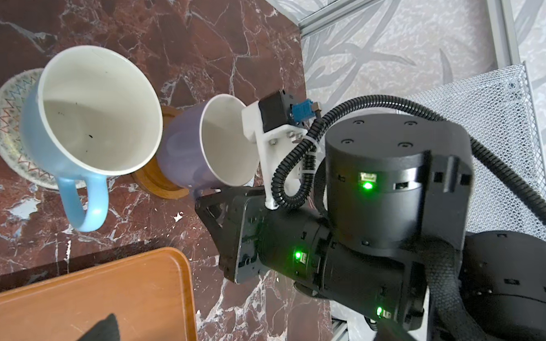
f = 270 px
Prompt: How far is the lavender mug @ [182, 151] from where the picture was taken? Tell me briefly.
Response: About 10.3 inches.

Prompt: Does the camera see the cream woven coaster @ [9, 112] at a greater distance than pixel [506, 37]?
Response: No

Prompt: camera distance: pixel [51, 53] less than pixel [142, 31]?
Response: Yes

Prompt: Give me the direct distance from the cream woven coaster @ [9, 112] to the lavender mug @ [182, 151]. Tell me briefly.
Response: About 5.7 inches, straight-line.

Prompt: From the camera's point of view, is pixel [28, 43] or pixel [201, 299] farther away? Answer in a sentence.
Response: The farther one is pixel [201, 299].

